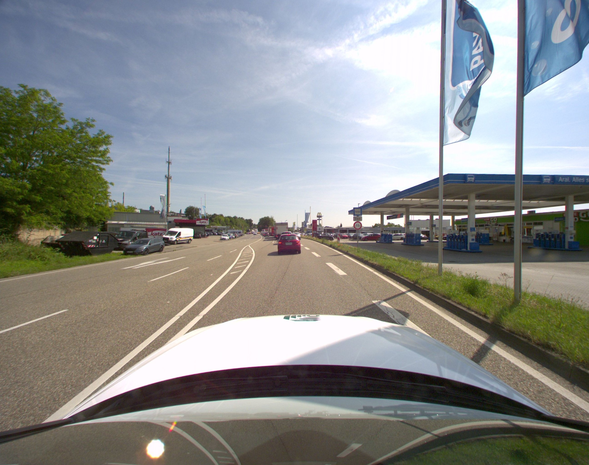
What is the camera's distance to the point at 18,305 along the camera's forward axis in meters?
5.47

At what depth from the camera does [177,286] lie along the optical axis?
6.86 metres

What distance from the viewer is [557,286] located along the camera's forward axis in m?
6.67

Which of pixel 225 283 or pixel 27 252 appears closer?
pixel 225 283

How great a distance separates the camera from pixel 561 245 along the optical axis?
1965 cm

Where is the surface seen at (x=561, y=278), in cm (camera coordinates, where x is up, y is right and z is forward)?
(-170, 949, 797)

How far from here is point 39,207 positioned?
16279 millimetres

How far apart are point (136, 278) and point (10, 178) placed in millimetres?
15165

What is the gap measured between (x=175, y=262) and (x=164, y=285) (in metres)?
7.29

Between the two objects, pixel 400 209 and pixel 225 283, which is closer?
pixel 225 283

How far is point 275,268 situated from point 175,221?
5253 cm

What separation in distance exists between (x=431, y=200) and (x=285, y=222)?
2841 cm

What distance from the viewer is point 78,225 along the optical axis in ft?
94.4

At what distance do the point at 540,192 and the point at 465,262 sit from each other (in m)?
13.3

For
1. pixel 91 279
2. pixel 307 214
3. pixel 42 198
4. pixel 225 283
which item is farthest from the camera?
pixel 307 214

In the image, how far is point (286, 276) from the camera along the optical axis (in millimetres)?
7552

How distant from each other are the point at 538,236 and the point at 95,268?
35906 millimetres

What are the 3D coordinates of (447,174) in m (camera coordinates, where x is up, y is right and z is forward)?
(3.90, 10.32, 15.22)

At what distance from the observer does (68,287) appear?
7.50 m

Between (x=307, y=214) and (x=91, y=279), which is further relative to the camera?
(x=307, y=214)

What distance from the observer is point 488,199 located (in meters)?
22.3

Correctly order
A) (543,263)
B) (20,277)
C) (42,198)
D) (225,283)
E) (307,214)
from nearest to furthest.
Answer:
(225,283) → (20,277) → (543,263) → (42,198) → (307,214)

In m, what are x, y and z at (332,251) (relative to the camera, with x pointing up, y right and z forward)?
(-1.51, 2.54, 16.37)
